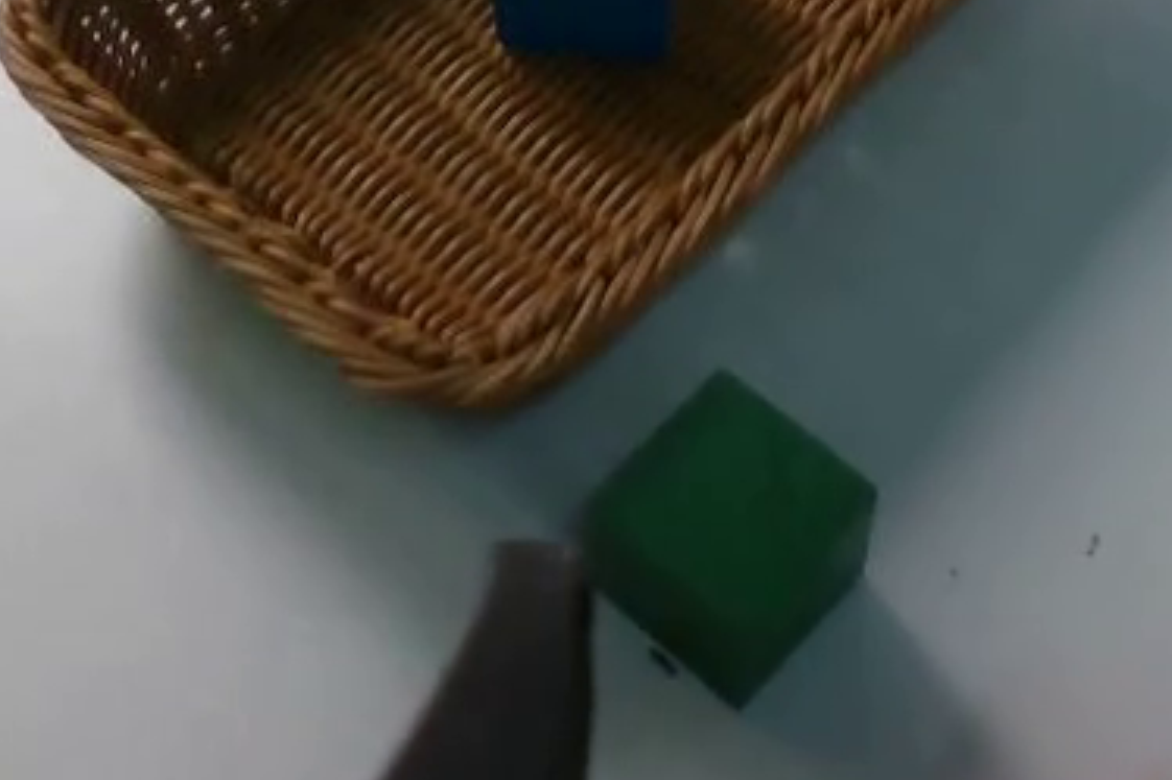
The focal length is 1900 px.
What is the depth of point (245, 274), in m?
0.467
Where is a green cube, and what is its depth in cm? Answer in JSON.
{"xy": [722, 537], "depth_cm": 44.1}
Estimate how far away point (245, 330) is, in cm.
53.8
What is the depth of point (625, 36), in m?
0.563
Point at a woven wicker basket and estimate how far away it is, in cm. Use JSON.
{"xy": [258, 32], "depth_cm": 58.4}
